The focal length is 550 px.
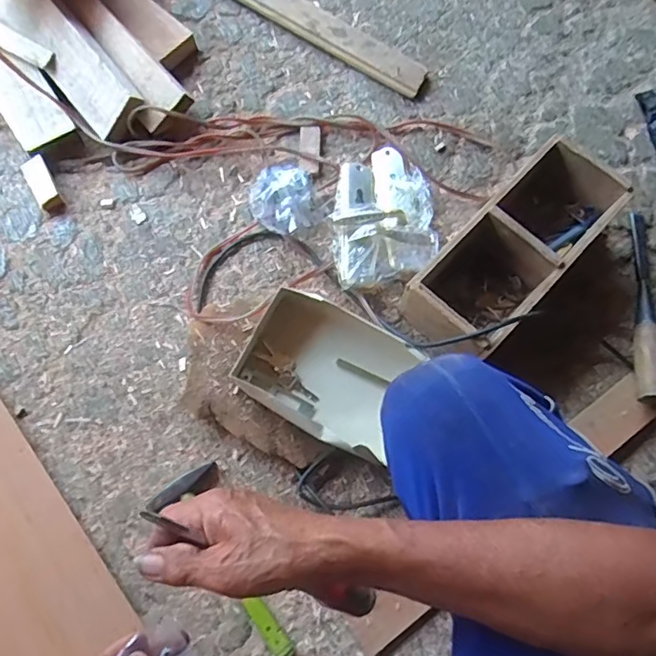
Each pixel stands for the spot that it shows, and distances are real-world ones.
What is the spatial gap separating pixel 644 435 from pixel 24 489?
2.448 feet

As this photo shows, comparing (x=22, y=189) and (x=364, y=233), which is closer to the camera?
(x=364, y=233)

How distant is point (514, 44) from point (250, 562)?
0.863 m

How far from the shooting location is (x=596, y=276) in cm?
75.0

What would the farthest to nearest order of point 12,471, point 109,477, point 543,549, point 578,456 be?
point 109,477 → point 12,471 → point 578,456 → point 543,549

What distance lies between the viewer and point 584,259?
0.748 m

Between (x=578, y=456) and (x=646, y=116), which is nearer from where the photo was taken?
(x=578, y=456)

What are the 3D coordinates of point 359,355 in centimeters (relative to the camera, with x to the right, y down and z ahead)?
(3.9, 3.4, 68.3)

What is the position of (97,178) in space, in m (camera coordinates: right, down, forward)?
(-0.336, -0.217, 0.802)

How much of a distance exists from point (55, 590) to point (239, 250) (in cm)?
45.6

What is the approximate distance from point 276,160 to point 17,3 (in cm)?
43.7

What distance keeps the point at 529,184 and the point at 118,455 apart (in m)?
0.651

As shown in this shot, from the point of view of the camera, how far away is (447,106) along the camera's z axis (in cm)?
83.6

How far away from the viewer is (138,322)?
2.430 ft

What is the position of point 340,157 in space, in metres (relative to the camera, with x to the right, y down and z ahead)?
(0.018, -0.251, 0.812)

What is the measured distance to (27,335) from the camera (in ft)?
2.397

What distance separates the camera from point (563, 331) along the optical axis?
28.08 inches

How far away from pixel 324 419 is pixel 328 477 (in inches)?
2.83

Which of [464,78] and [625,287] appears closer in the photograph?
[625,287]

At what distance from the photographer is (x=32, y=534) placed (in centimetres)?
57.8

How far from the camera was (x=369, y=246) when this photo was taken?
725mm

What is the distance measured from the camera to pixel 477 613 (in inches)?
14.11

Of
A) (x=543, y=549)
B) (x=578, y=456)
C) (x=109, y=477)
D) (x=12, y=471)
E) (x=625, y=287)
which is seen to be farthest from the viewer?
(x=625, y=287)
